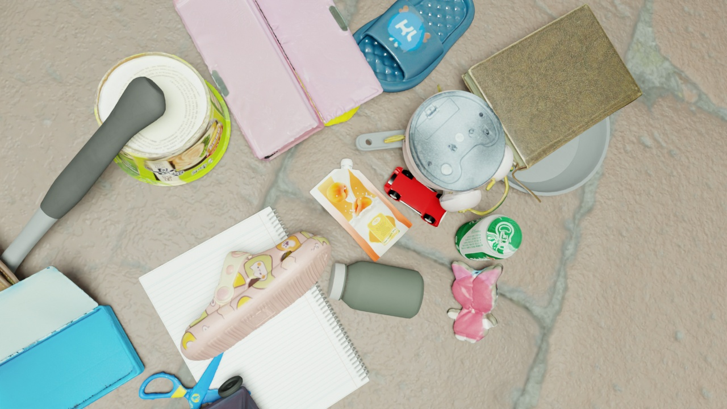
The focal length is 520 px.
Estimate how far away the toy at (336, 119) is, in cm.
66.1
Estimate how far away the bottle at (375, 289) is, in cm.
62.9
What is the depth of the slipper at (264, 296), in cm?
58.6
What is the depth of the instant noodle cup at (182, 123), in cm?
59.2
